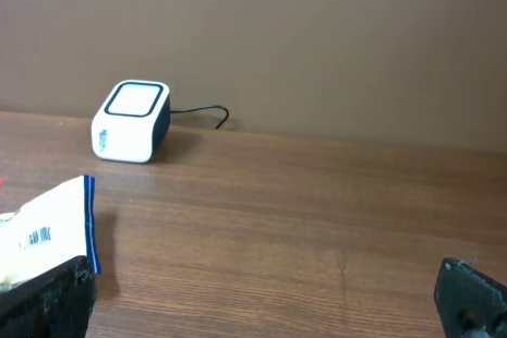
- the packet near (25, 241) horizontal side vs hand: Left
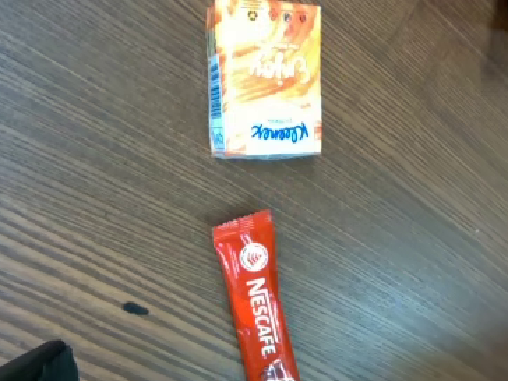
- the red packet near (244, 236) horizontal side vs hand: Left
